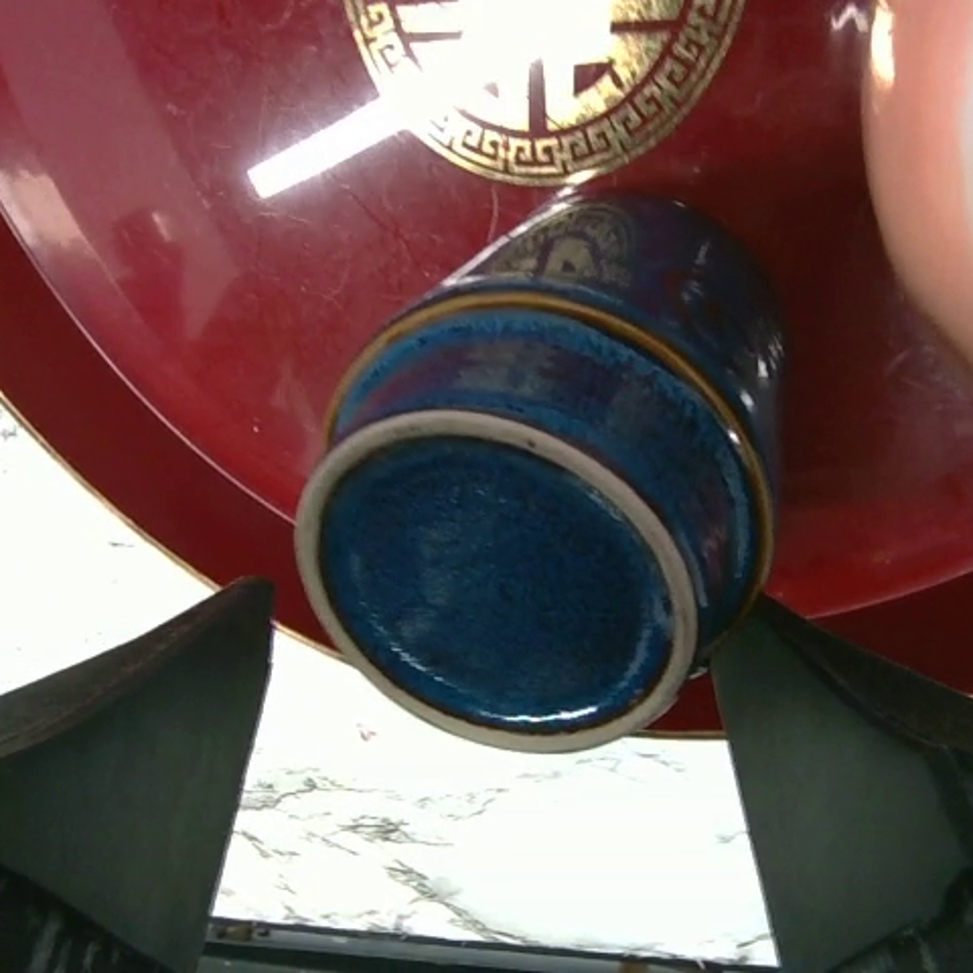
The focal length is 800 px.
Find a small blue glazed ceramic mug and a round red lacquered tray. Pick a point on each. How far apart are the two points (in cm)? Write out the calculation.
Small blue glazed ceramic mug: at (536, 526), depth ≈ 9.9 cm
Round red lacquered tray: at (171, 323), depth ≈ 18.9 cm
Gap in the image plane ≈ 9.6 cm
Depth gap = 18.9 - 9.9 = 9.0 cm
Distance = √(gap in the image plane² + depth gap²) = √(9.6² + 9.0²) = 13.2 cm
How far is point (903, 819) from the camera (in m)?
0.07
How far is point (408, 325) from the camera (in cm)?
11.2
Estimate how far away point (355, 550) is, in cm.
11.0
